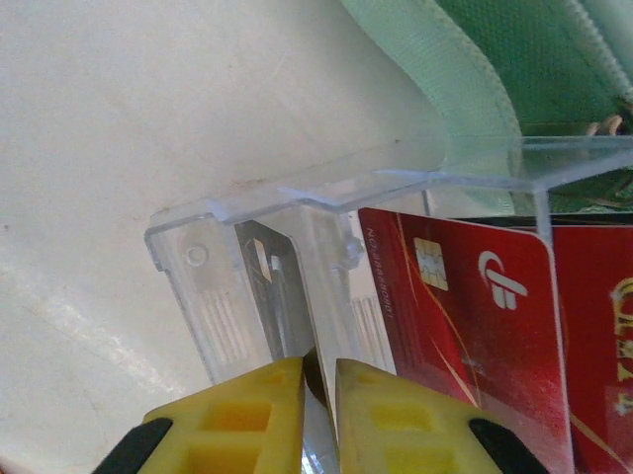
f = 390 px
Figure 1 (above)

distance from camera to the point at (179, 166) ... 14cm
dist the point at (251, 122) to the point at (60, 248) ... 8cm
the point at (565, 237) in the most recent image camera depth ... 7cm
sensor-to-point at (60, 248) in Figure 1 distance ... 14cm
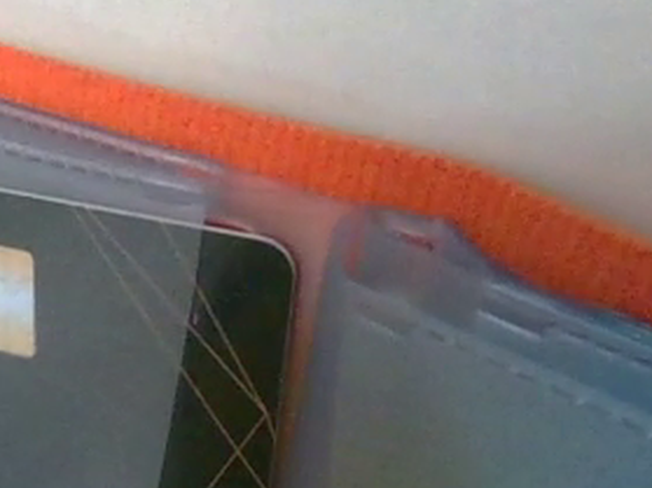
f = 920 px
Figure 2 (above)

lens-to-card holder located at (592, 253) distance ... 7cm
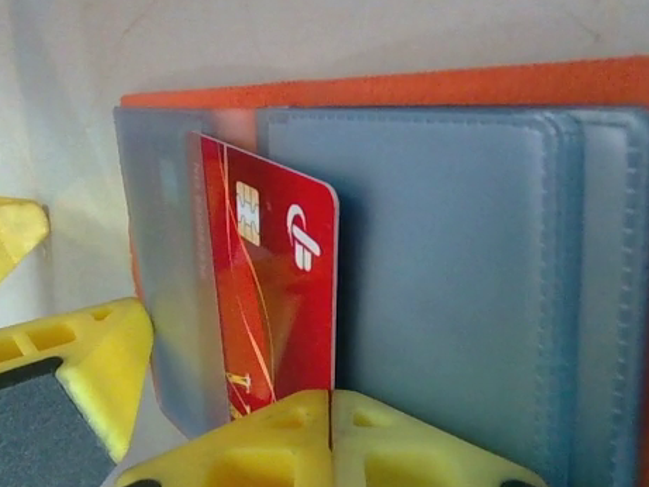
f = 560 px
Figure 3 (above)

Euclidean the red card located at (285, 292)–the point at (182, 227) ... 4cm
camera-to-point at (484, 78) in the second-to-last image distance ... 7cm
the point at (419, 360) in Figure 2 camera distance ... 8cm
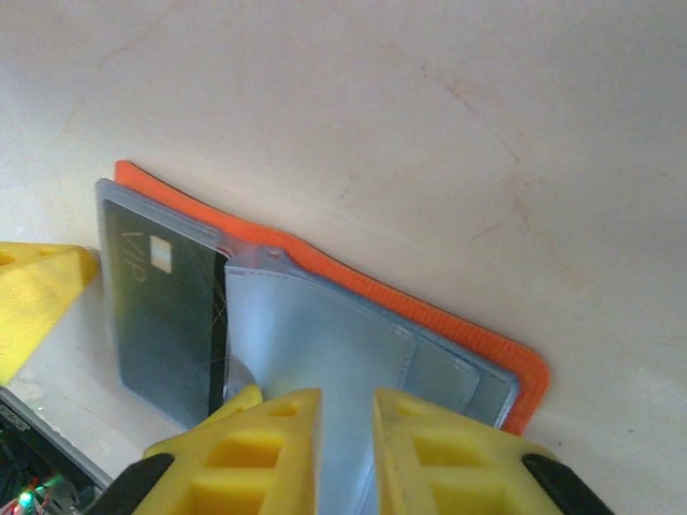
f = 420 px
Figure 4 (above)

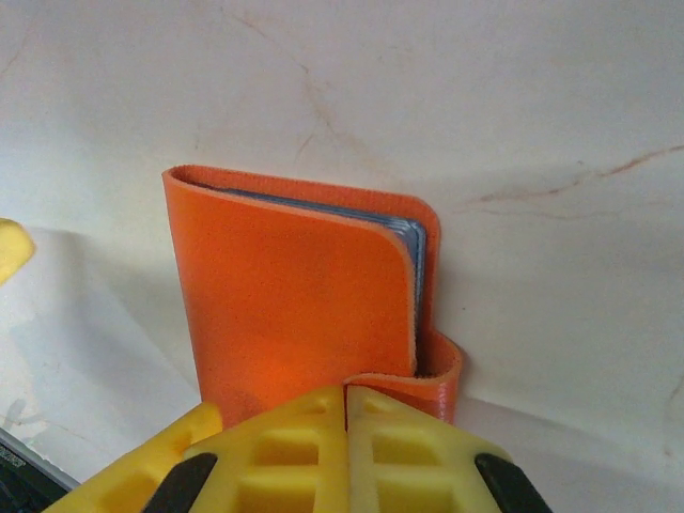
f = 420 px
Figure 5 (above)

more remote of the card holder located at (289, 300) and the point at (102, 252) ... the point at (102, 252)
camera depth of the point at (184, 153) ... 11cm
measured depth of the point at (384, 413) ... 8cm
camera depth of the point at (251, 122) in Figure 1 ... 14cm
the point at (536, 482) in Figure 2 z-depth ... 8cm
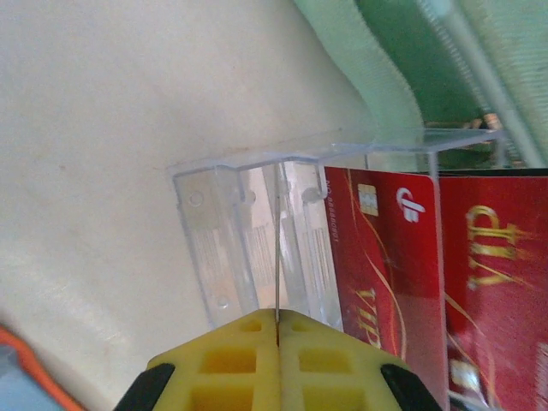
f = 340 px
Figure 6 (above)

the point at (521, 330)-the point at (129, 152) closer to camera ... the point at (521, 330)
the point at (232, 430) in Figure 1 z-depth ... 7cm
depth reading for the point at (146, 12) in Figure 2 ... 8cm
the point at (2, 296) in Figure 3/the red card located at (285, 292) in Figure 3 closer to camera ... the red card located at (285, 292) in Figure 3
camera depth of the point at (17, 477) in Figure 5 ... 33cm
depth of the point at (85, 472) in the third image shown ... 14cm
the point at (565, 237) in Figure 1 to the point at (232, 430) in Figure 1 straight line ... 7cm
